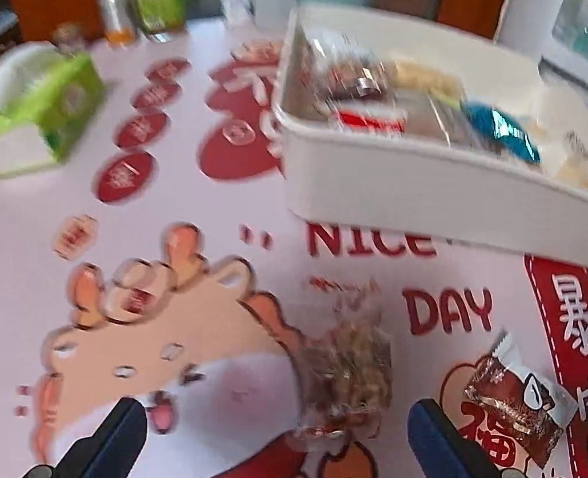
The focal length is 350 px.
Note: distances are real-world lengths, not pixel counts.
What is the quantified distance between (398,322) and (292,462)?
0.341ft

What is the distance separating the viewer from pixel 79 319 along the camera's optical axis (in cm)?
19.6

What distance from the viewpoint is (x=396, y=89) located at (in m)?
0.274

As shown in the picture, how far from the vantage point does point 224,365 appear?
7.27 inches

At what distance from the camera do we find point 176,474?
0.146m

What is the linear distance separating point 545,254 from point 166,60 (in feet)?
1.576

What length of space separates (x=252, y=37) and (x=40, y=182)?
34.9cm

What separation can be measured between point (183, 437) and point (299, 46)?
31.4 cm

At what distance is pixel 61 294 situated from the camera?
20.5cm

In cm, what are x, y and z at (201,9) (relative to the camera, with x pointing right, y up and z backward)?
(-15.0, 41.7, -51.2)

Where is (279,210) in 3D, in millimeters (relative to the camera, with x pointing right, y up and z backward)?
(-10, 21, -252)

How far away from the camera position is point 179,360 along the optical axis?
18.4 centimetres

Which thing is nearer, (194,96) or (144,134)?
(144,134)

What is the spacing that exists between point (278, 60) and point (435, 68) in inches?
7.38

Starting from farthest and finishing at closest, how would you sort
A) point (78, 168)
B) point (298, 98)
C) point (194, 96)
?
point (194, 96) → point (78, 168) → point (298, 98)

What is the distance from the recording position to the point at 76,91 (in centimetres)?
29.6

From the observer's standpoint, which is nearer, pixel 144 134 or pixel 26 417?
pixel 26 417

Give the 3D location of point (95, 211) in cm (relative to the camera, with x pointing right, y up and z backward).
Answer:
(-15.6, 2.8, -25.0)

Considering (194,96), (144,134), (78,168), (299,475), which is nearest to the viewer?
(299,475)

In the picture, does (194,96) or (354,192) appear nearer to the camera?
(354,192)

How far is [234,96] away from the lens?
345 millimetres

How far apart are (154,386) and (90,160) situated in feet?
0.746

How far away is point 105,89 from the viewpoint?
1.225ft
